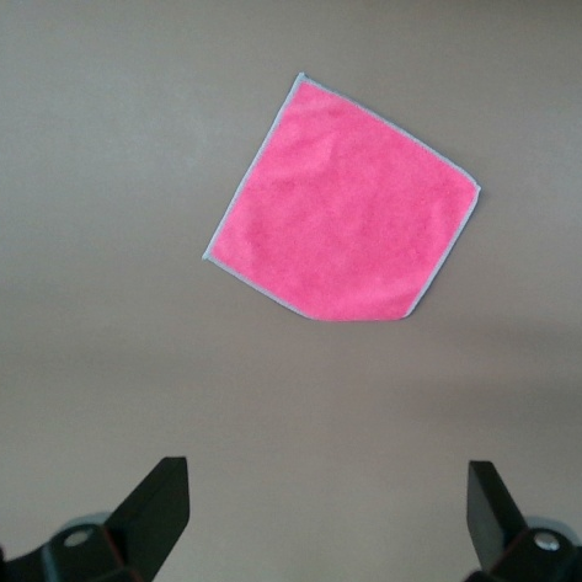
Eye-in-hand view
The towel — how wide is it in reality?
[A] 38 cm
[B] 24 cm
B
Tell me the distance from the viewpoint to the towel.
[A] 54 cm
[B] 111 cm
A
